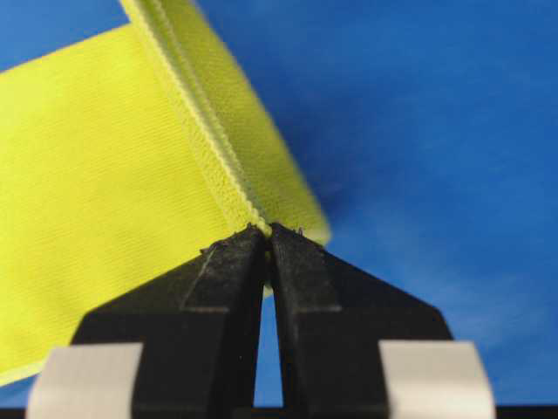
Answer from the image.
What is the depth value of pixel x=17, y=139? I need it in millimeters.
229 mm
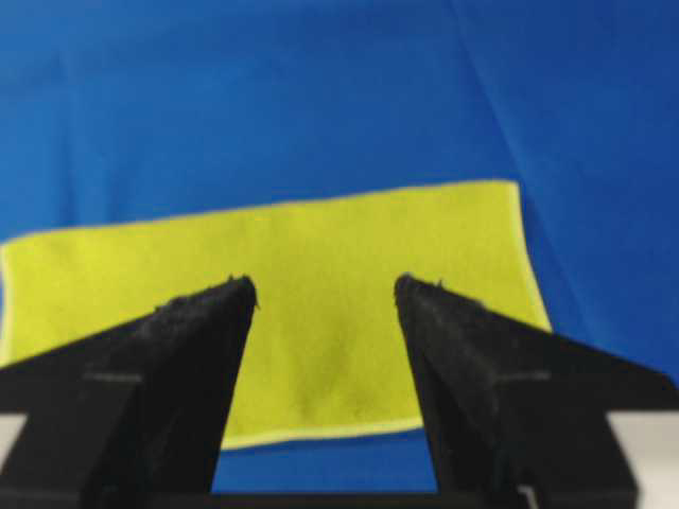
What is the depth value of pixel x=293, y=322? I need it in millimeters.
378 mm
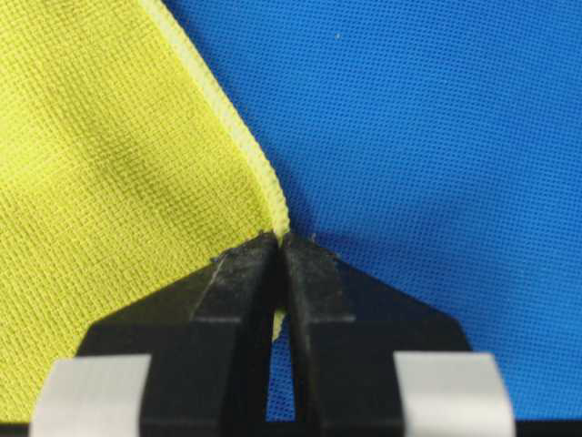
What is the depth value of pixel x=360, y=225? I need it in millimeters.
155 mm
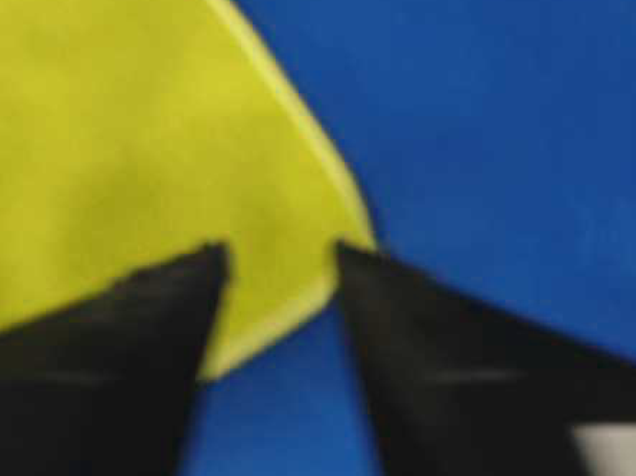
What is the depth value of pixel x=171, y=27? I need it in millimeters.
291 mm
